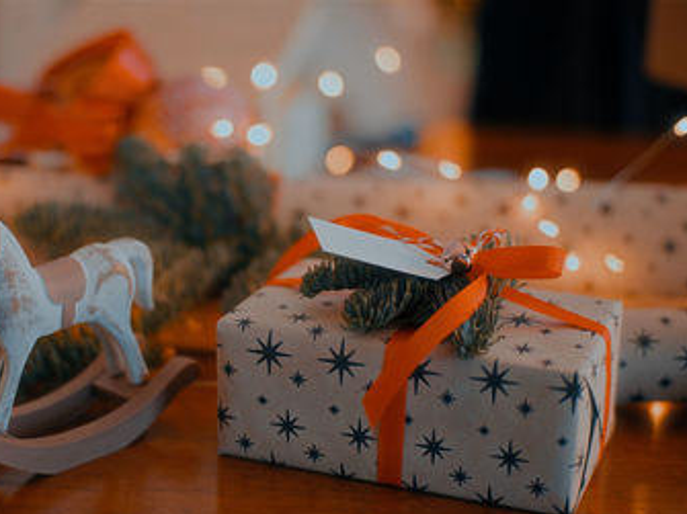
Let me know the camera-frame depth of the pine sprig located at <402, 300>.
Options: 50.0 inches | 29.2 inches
29.2 inches

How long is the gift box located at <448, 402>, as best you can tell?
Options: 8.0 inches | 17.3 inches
8.0 inches

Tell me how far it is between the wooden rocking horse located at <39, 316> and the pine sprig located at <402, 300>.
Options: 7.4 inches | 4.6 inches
7.4 inches

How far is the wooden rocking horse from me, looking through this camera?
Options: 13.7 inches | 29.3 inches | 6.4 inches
29.3 inches

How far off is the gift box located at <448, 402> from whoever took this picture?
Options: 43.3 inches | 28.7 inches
28.7 inches

